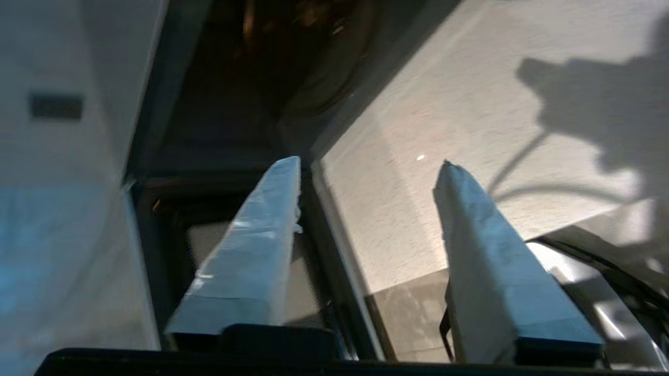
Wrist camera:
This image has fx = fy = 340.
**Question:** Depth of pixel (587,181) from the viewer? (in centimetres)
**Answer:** Around 29.0 centimetres.

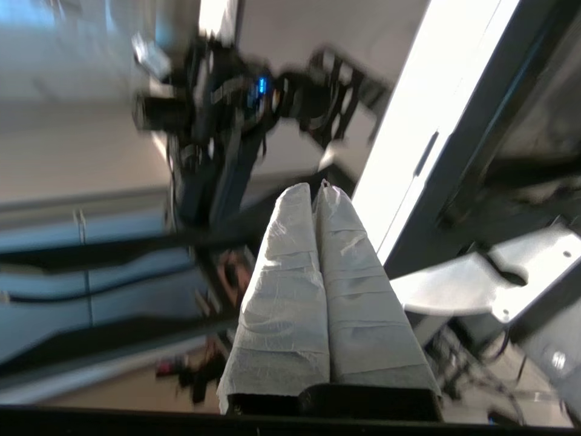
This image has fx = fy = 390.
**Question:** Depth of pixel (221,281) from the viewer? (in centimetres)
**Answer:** Around 28.3 centimetres.

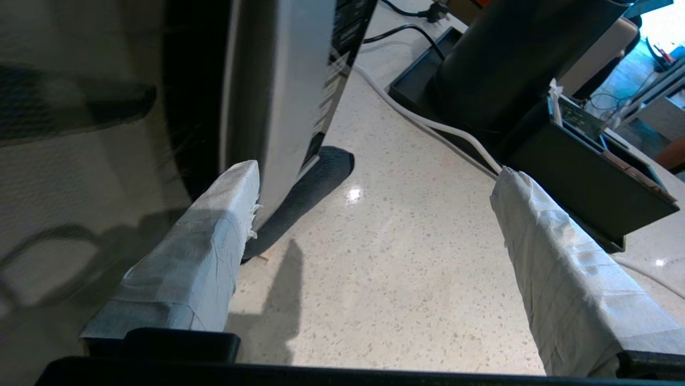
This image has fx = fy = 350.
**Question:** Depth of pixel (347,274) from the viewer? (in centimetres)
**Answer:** Around 29.5 centimetres.

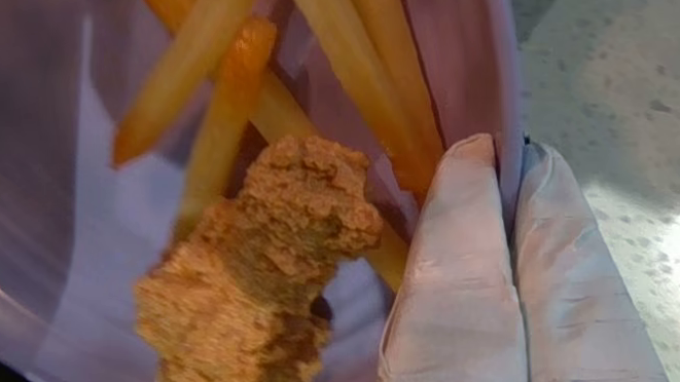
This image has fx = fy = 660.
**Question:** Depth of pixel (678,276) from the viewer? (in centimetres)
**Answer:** Around 18.9 centimetres.

